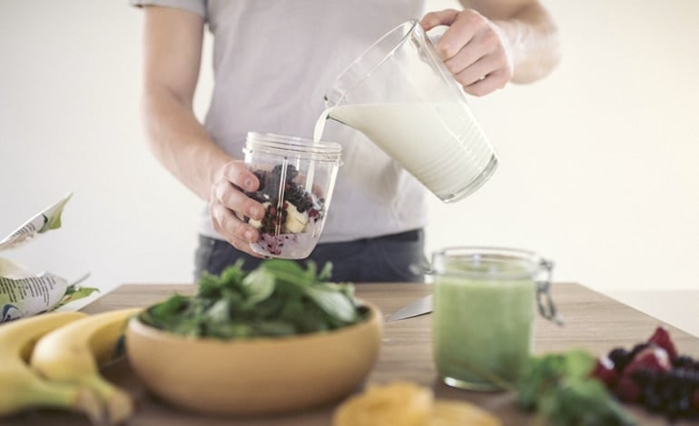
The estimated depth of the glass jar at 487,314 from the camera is 95.6 cm.
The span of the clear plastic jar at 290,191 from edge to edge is 10.2 cm.
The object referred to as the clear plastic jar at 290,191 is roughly 14.7 cm long.
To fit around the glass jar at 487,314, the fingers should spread 11.8 cm.
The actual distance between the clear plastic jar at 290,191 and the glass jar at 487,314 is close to 37.2 cm.
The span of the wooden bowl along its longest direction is 20.5 cm.
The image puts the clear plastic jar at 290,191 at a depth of 124.8 cm.
